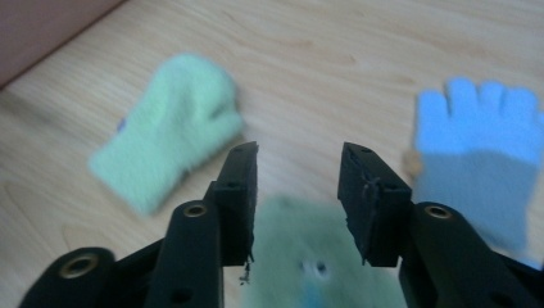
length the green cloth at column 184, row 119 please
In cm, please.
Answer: 10.5 cm
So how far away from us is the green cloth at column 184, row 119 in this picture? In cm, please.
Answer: 18.5 cm
